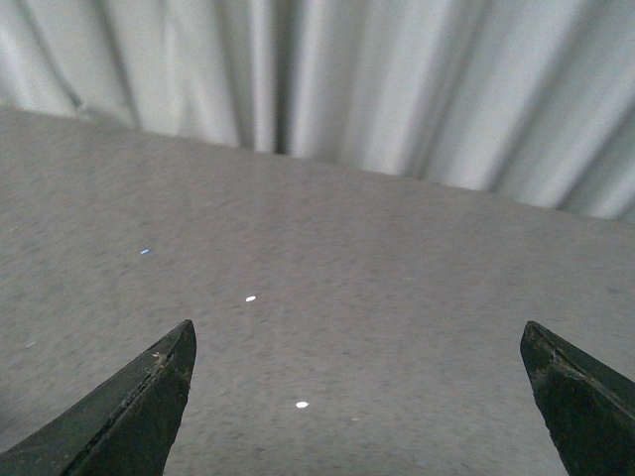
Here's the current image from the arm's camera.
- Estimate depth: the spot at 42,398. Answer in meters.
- About 0.312 m.
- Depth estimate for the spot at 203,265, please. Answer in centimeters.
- About 42.8 cm.
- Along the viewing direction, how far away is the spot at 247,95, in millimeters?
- About 558 mm.
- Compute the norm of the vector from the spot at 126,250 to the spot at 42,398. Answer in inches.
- About 6.5 in.
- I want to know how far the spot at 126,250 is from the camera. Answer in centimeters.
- About 42.9 cm.
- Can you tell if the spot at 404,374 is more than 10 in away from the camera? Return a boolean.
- True
